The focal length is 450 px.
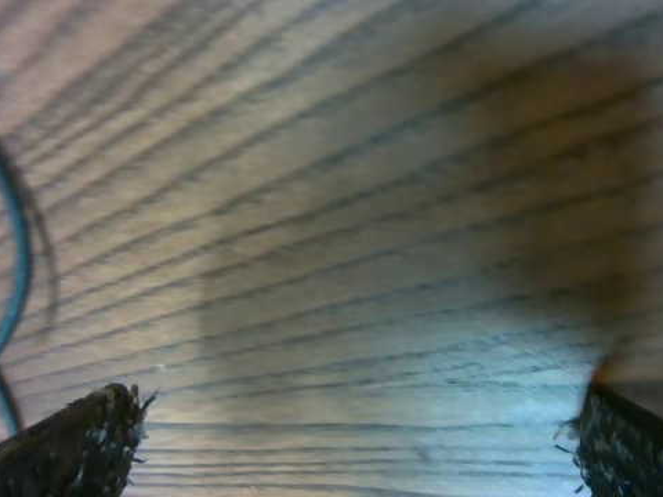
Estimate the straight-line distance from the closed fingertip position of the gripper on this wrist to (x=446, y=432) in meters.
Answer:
0.03

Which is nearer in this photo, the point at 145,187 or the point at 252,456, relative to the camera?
the point at 145,187

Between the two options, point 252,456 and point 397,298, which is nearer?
point 397,298

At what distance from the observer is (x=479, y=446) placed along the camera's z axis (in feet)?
0.35

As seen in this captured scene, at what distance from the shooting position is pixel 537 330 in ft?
0.30

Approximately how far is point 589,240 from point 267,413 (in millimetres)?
94

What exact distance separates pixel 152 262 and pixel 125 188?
20mm

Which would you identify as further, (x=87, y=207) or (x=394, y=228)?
(x=87, y=207)

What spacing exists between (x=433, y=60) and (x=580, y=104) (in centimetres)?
2.7

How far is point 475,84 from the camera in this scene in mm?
79

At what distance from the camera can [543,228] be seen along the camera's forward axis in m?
0.08

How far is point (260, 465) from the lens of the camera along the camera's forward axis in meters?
0.14

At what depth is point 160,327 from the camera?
0.13m

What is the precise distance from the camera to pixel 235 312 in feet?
0.39

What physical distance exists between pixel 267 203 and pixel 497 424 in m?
0.07

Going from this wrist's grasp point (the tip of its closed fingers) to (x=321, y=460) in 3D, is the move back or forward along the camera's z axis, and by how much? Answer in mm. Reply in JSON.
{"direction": "forward", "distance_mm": 32}

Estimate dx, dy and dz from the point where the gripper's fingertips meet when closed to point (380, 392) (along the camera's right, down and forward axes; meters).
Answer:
(0.005, 0.002, 0.016)

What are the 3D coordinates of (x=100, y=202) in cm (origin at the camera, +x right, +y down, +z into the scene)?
(-6.1, -1.2, 12.2)

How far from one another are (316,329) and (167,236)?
0.04 metres

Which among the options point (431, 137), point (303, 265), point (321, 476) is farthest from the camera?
point (321, 476)

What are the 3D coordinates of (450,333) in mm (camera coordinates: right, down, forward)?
(27, 19, 98)

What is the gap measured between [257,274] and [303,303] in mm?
13

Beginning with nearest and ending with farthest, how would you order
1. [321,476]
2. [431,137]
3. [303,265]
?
[431,137] → [303,265] → [321,476]

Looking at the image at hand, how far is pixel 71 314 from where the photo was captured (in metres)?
0.14

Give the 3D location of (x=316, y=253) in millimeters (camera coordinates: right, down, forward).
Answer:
(-3, 1, 104)

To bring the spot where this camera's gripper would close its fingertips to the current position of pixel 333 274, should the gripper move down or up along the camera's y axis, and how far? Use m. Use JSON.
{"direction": "up", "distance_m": 0.029}

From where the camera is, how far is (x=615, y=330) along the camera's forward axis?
85 mm
